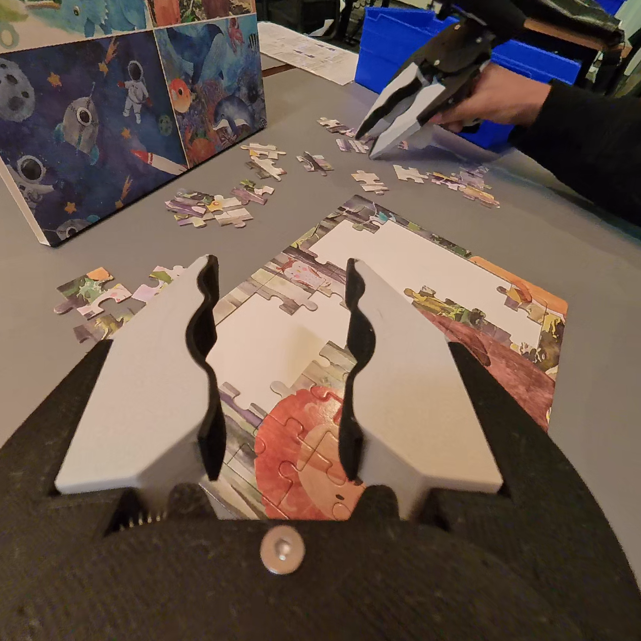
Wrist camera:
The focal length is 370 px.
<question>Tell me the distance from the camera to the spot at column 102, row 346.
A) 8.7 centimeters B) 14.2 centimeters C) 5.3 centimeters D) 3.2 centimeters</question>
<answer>A)</answer>
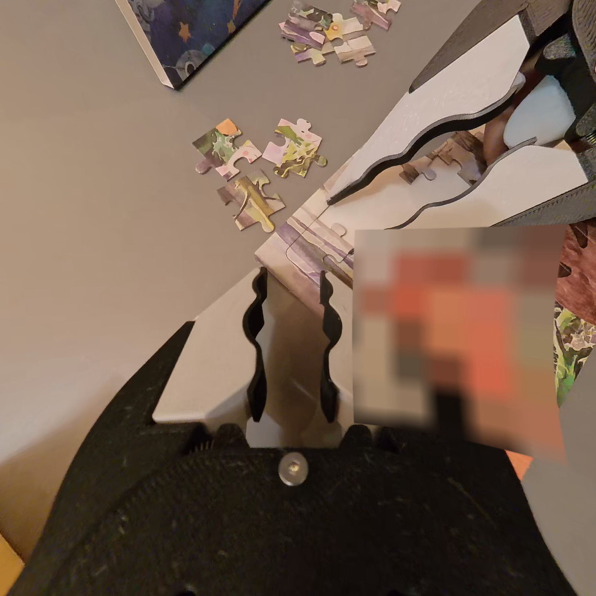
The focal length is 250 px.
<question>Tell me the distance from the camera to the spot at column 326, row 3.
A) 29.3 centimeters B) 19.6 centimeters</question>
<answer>B)</answer>
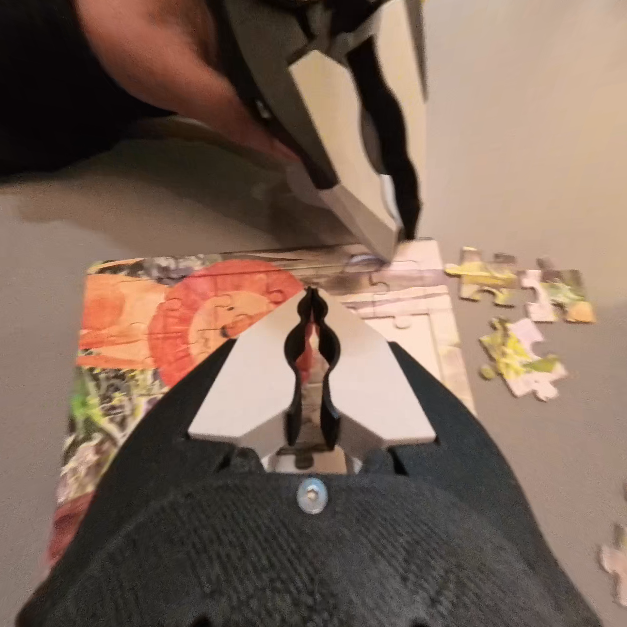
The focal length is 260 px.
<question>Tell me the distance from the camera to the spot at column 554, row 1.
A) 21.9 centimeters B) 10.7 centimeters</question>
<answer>A)</answer>
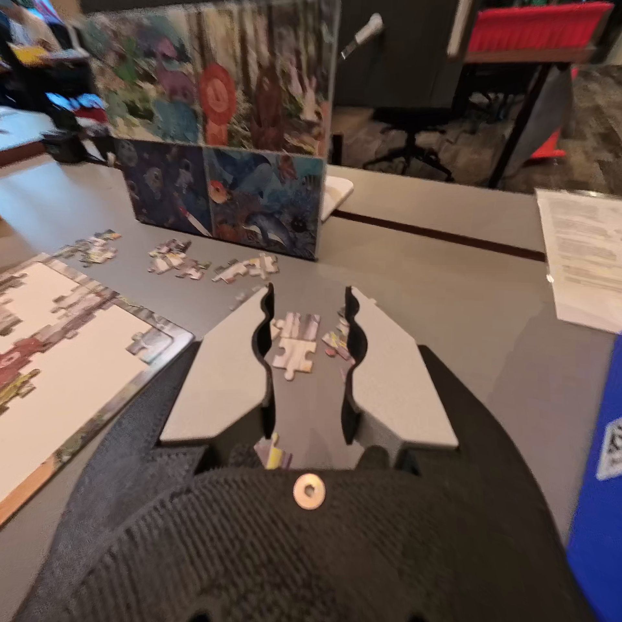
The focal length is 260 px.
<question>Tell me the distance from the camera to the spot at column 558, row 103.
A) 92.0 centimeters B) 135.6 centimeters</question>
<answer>B)</answer>
